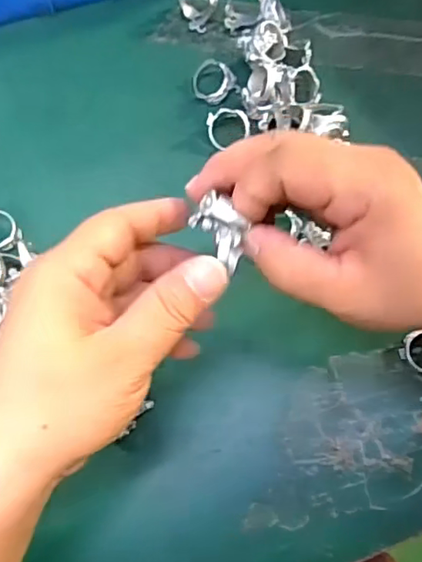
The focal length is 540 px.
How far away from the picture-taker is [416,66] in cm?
36.5

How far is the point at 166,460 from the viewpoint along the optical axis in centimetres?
29.0

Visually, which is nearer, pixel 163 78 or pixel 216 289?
pixel 216 289

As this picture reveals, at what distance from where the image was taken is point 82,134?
0.37 meters

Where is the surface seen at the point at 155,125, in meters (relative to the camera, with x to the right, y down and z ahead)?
(-0.035, -0.100, 0.365)

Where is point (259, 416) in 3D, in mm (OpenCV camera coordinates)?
(28, 77, 295)

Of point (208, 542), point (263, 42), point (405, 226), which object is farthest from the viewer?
point (263, 42)

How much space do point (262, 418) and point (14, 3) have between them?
311 mm

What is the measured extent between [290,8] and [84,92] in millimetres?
152

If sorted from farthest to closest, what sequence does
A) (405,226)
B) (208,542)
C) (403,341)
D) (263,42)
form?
(263,42)
(403,341)
(208,542)
(405,226)

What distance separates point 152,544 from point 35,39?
331mm

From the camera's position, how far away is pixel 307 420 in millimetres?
293

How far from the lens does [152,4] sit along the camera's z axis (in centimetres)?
38.8

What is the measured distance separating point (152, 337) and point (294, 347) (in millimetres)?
131

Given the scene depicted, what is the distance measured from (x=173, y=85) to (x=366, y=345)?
21.1 centimetres

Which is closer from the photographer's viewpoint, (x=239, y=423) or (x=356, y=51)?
(x=239, y=423)

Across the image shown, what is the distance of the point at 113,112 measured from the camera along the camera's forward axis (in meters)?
0.37

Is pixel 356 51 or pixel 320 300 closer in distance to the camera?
pixel 320 300

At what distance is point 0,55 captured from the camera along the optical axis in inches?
14.98

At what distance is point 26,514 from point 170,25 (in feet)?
1.06

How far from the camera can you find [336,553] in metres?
0.27

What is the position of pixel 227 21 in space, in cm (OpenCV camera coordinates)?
(1.2, -17.2, 37.5)

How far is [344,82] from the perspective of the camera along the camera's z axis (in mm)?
358
